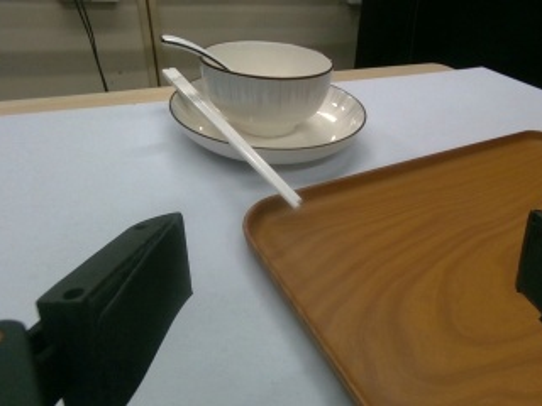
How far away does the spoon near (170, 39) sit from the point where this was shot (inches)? roughly 11.2 inches
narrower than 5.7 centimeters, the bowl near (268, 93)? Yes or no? no
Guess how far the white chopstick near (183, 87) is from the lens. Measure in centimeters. roughly 34.0 centimeters
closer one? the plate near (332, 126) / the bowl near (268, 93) the bowl
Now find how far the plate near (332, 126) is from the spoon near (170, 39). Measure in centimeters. roughly 16.3 centimeters
